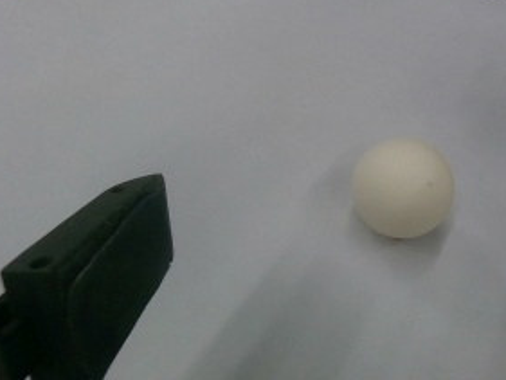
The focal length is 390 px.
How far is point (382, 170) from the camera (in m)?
0.14
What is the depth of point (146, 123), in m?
0.20
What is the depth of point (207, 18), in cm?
27.3
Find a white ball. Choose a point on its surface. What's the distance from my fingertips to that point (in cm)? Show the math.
Where the fingertips would meet: at (346, 190), depth ~ 11.4 cm
White ball: at (402, 177), depth ~ 14.2 cm
Ahead = object depth - fingertip depth = 14.2 - 11.4 = 2.8 cm
Right of the fingertips ~ 2.3 cm
Down from the fingertips ~ -0.3 cm
Total distance = sqrt(ahead**2 + right**2 + down**2) = sqrt(2.8**2 + 2.3**2 + (-0.3)**2) = 3.6 cm
